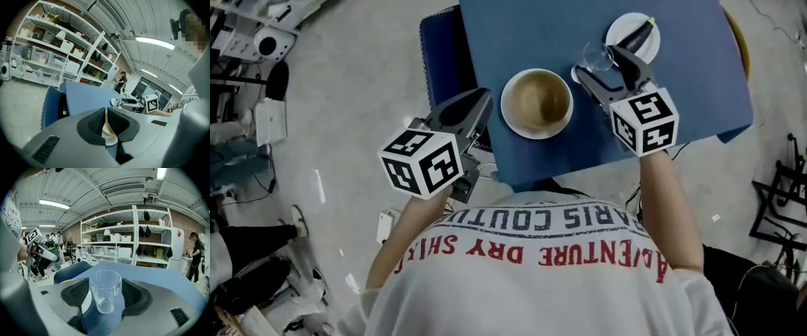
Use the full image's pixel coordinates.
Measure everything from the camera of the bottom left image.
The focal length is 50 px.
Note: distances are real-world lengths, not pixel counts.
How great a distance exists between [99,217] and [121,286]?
5.771ft

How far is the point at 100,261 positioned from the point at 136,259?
1026 millimetres

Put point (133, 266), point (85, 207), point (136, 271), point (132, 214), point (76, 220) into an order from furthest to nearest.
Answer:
point (76, 220)
point (85, 207)
point (132, 214)
point (133, 266)
point (136, 271)

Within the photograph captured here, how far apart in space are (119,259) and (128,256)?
281 millimetres

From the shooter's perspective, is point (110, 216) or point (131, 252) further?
point (110, 216)

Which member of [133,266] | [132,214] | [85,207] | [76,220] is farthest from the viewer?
[76,220]

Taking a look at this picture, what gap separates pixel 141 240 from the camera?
4.828 feet

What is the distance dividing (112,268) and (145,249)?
1.022 metres

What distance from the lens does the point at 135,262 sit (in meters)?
1.133

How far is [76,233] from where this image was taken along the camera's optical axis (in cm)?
289.3

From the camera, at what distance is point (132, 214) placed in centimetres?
112.9

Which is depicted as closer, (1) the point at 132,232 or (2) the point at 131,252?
(2) the point at 131,252

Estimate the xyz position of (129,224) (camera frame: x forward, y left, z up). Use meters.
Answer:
(1.540, -0.861, 0.977)

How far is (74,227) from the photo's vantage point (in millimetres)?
2911

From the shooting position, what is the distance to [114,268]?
389 millimetres

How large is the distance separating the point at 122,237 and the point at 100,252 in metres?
0.793

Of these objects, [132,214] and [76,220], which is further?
[76,220]

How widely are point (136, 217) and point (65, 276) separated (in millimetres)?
1562

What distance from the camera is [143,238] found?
1430 mm

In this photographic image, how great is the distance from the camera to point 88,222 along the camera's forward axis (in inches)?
68.11

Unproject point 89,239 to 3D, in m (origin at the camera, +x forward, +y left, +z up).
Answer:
(1.852, 0.607, 0.462)

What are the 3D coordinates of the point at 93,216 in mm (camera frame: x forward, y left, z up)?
(2179, 588, 1767)

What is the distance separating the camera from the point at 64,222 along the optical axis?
284.1 centimetres
